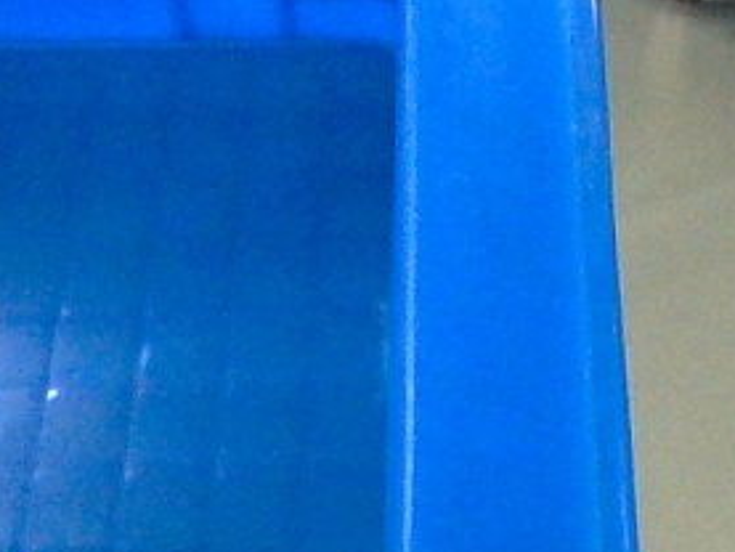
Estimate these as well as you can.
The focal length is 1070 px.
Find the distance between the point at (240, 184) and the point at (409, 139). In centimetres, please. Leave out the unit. 19.6
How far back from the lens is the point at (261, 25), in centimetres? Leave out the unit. 28.8
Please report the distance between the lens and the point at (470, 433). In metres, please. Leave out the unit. 0.078
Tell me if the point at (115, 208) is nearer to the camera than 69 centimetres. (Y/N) Y
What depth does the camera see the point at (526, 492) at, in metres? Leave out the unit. 0.076
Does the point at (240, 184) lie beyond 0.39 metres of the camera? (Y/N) N
